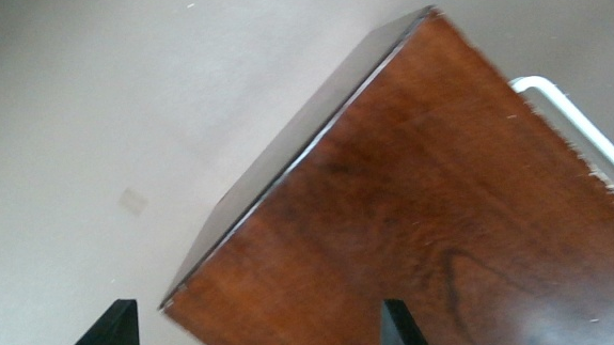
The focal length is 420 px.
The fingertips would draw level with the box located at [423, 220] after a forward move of 0.10 metres.
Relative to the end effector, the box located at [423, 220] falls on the right.
